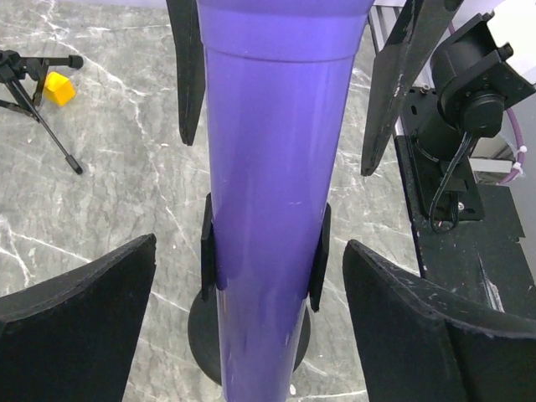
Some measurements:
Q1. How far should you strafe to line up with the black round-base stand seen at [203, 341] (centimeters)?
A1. Left 5 centimeters.

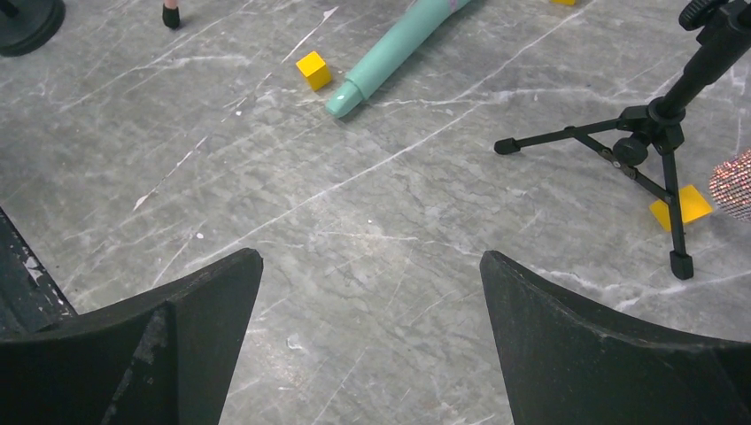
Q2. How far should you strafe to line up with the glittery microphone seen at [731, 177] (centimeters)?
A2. Right 20 centimeters.

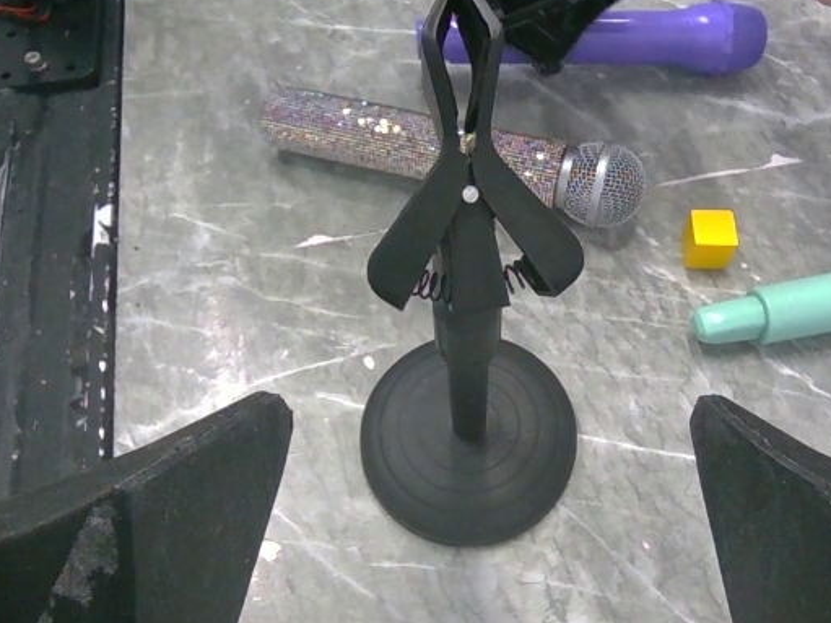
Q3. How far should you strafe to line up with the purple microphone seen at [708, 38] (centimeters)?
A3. Right 13 centimeters.

